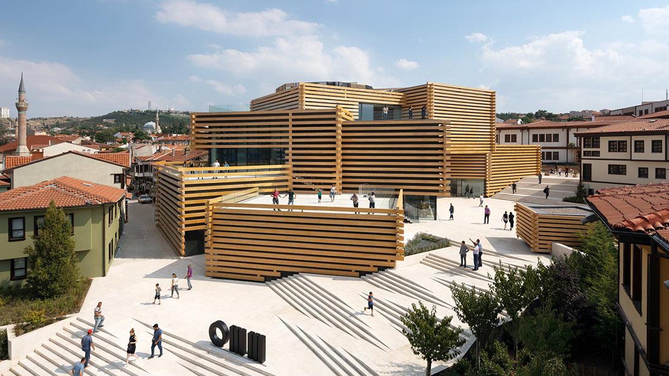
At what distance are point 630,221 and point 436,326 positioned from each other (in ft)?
18.4

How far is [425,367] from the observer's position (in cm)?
1290

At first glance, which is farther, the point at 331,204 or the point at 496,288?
the point at 331,204

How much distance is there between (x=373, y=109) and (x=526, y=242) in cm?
1887

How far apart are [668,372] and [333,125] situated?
81.6ft

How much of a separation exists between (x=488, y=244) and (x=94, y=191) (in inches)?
928

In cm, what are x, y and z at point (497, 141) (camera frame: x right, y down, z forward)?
(2415, -696, 6206)

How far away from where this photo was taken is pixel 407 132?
2991cm

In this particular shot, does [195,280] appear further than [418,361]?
Yes

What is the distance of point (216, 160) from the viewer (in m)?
31.9

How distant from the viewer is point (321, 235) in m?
21.2

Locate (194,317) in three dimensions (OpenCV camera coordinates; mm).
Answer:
(-5863, 5406, 17193)

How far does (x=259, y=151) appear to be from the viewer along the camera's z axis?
31115 mm

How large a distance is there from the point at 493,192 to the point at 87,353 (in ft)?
130

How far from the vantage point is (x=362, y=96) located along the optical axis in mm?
37932

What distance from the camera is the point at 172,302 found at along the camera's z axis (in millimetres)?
18706

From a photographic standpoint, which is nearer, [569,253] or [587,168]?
[569,253]

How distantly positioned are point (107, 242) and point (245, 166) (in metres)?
10.1

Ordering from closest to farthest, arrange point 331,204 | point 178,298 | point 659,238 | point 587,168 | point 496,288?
point 659,238 → point 496,288 → point 178,298 → point 331,204 → point 587,168

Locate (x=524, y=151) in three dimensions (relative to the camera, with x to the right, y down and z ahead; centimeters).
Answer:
(2138, -411, 4725)

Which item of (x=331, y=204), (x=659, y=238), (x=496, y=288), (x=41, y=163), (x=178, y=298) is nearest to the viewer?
(x=659, y=238)

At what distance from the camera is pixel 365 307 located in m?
17.1

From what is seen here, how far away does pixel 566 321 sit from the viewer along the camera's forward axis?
1419 centimetres
